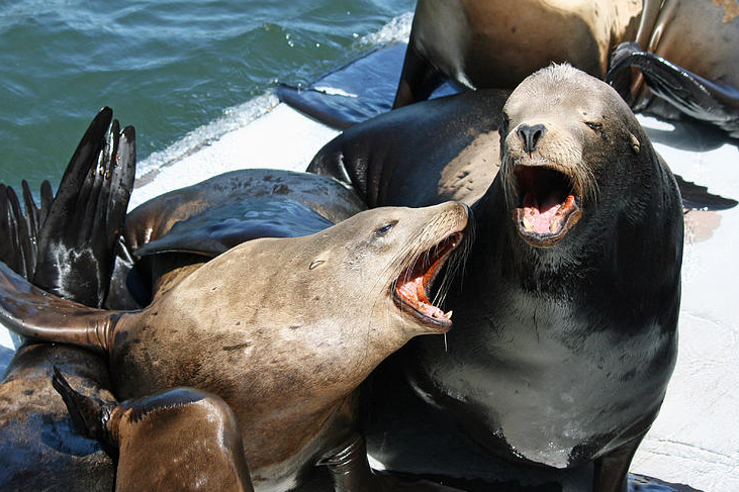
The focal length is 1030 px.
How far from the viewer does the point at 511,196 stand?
9.05 feet

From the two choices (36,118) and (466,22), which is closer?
(466,22)

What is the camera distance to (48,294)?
3.60m

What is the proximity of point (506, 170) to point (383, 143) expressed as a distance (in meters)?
1.94

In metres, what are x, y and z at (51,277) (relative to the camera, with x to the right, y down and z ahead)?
(-1.19, 0.12, 3.80)

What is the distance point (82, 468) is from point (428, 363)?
1088 mm

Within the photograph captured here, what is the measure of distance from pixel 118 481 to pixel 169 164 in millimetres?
2674

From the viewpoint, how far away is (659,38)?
216 inches

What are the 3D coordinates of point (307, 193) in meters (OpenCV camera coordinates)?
(-0.26, -0.22, 4.25)

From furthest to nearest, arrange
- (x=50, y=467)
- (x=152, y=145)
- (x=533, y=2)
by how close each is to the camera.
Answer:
(x=152, y=145), (x=533, y=2), (x=50, y=467)

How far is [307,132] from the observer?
18.0 feet

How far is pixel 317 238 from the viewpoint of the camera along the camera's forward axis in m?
3.21

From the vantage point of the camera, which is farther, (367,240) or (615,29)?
(615,29)

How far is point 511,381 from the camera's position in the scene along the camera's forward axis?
304cm

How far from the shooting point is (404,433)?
358 centimetres

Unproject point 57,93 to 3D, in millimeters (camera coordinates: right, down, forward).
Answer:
(-2130, -1041, 6935)

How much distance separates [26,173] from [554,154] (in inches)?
176

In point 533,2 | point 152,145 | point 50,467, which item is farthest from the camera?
point 152,145

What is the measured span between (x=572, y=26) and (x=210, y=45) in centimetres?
351

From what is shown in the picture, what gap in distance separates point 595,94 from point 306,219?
137 cm

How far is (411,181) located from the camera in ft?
13.8

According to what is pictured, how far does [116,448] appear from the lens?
2.84 meters

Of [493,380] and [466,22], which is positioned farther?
[466,22]
